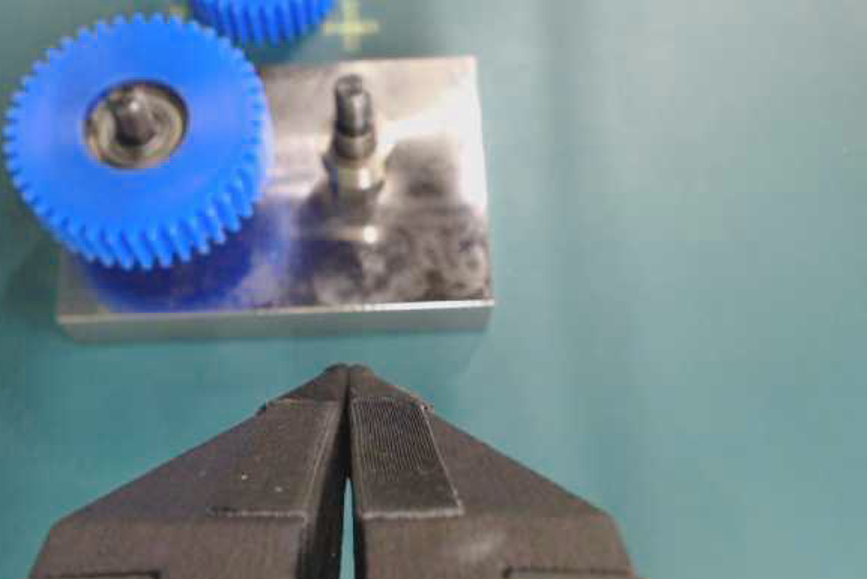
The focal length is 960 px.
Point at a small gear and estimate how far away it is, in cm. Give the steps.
Location: (140, 124)
Edge pixels: (41, 221), (245, 60)
Size in the image = √((245 − 41)² + (221 − 60)²) = 260 px
Physical size ≈ 7.8 cm
Depth = focal length × physical size / size in the image = 960 × 7.8 / 260 = 28.8 cm
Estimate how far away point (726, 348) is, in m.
0.322
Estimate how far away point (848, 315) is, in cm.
32.5
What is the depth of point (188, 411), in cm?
32.0
